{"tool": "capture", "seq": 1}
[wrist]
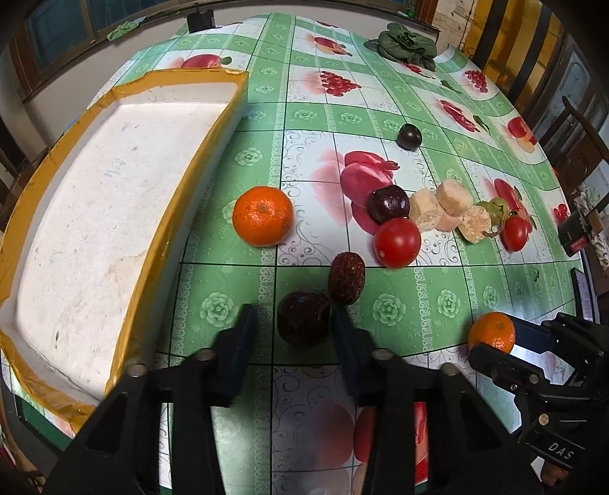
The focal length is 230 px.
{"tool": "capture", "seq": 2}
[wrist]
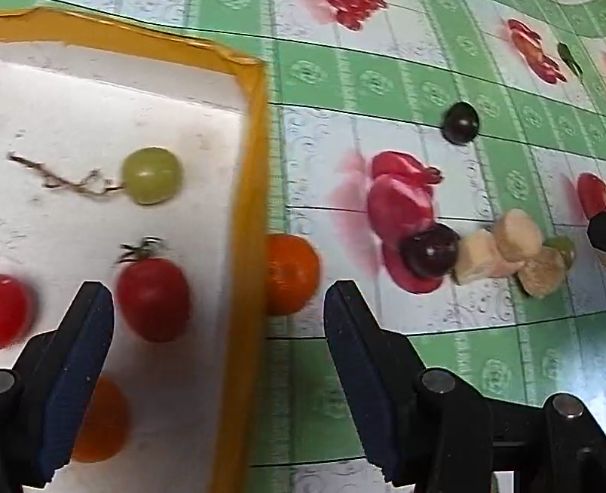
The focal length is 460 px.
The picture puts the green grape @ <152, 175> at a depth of 19.5 cm.
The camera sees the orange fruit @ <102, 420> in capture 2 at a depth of 14.5 cm.
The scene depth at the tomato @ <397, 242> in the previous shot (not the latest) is 12.4 cm.
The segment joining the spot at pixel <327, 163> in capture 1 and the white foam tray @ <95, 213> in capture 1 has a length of 20.4 cm.
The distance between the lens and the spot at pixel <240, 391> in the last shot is 15.6 cm.
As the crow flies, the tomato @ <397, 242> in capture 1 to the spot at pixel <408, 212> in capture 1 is 3.6 cm.
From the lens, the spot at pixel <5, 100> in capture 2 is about 19.7 cm away.
